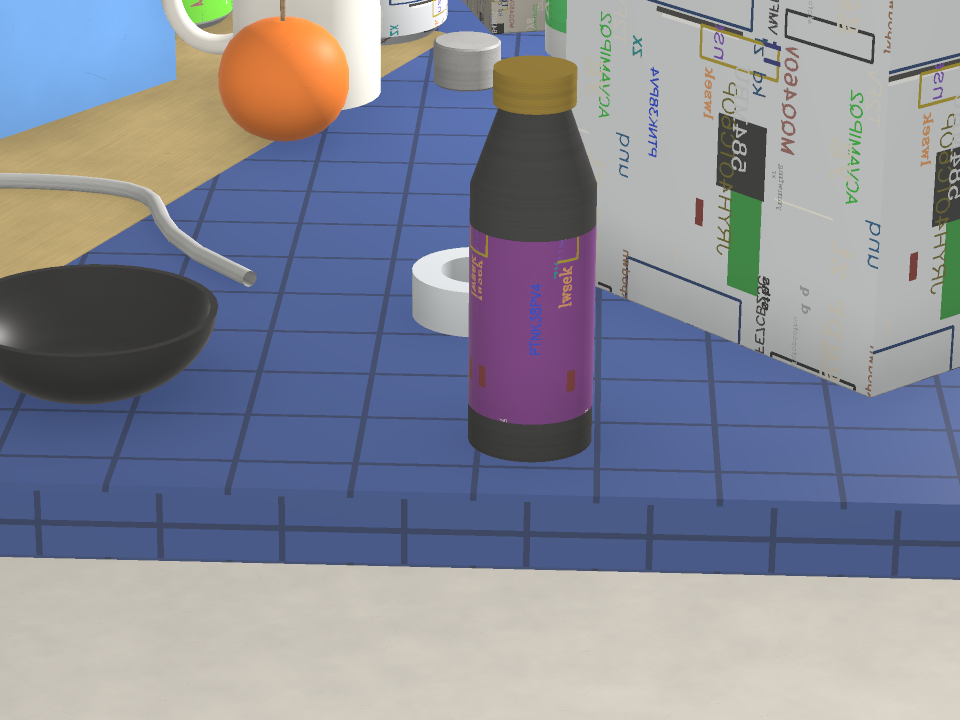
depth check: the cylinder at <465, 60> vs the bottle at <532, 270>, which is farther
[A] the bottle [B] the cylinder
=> [B]
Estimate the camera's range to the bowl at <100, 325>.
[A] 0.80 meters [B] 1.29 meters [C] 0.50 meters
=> [B]
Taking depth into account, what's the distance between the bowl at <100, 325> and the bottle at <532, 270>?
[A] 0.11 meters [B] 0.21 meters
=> [B]
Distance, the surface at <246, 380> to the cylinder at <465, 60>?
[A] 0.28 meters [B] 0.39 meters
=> [B]
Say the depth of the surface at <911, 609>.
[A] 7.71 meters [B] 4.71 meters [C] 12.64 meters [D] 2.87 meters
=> [D]
